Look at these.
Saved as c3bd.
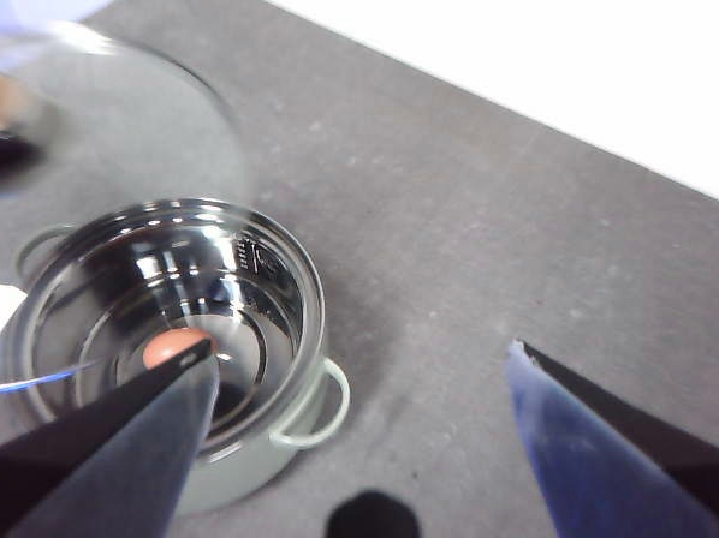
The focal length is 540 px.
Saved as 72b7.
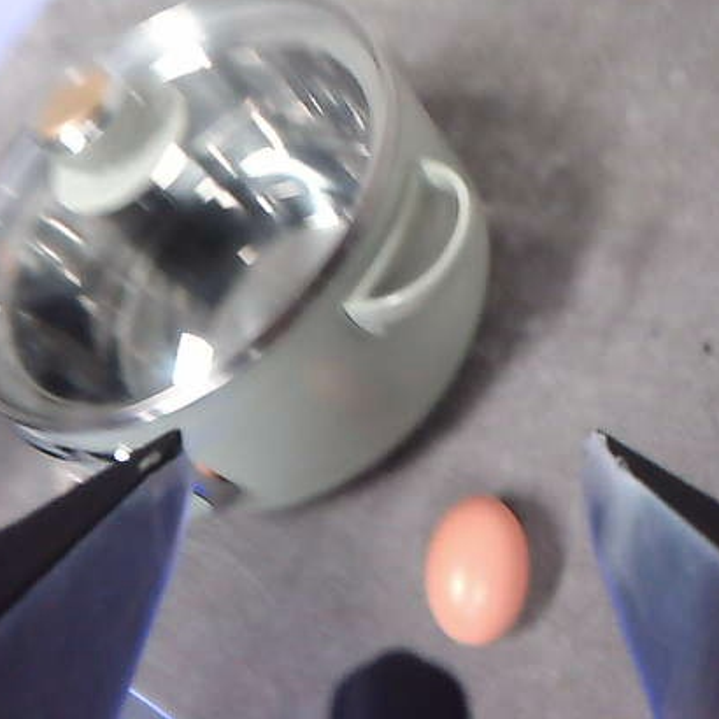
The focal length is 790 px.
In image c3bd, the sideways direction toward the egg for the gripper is left.
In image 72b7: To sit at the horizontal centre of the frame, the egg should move left.
